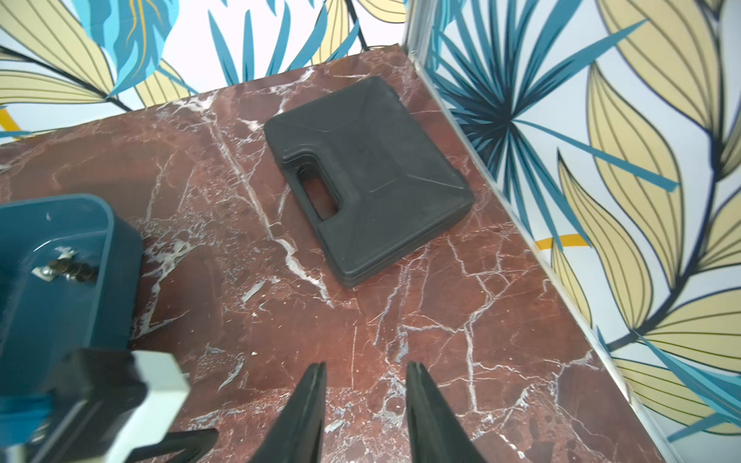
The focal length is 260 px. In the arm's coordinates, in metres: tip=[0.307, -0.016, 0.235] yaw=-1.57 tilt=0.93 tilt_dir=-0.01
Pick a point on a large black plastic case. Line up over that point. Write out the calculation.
Large black plastic case: at (351, 137)
Where the gripper would land: (359, 370)
Offset right in the picture ≈ -0.016 m
Offset up in the picture ≈ 0.250 m
Picture right, in the arm's axes = (cos(yaw), sin(yaw)) = (cos(-1.57), sin(-1.57)) = (0.001, -1.000)
Picture up, in the arm's axes = (-sin(yaw), cos(yaw)) = (1.000, 0.001)
Move = offset right · picture right + offset up · picture up = -0.016 · (0.001, -1.000) + 0.250 · (1.000, 0.001) = (0.250, 0.016) m
New position = tip + move = (0.307, -0.016) + (0.250, 0.016) = (0.557, 0.000) m
Length of the move = √(0.250² + 0.016²) = 0.251 m
Lined up to begin with (within 0.02 m)? 0.251 ≥ 0.02, so no
